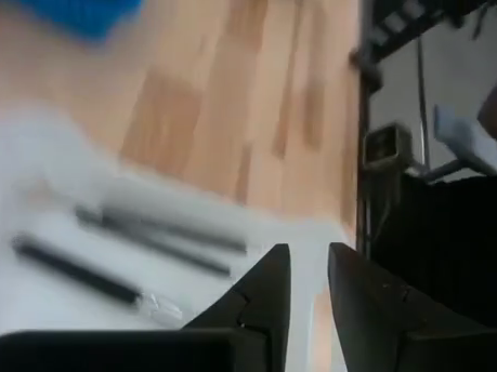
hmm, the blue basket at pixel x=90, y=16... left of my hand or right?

left

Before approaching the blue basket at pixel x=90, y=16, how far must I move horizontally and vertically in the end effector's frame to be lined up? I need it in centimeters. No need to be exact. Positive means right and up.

[-13, 9]

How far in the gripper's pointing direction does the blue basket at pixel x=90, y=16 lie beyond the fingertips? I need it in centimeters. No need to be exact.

14

